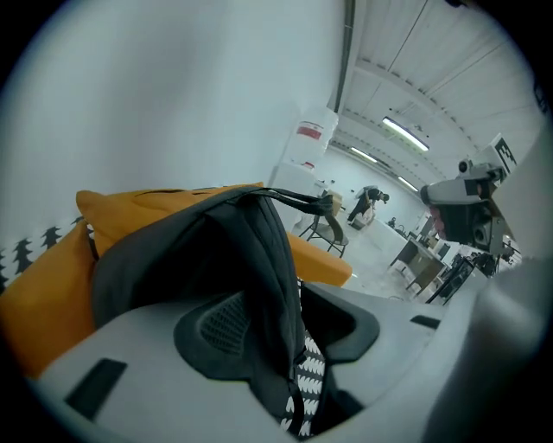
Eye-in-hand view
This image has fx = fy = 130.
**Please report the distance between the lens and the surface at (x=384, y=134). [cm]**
267.8cm

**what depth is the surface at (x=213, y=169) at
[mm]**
458mm

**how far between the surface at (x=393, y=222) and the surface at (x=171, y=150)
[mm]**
6489mm

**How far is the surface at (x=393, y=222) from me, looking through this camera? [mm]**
4279mm

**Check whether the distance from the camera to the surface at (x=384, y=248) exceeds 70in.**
yes

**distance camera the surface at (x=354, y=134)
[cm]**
383.3cm

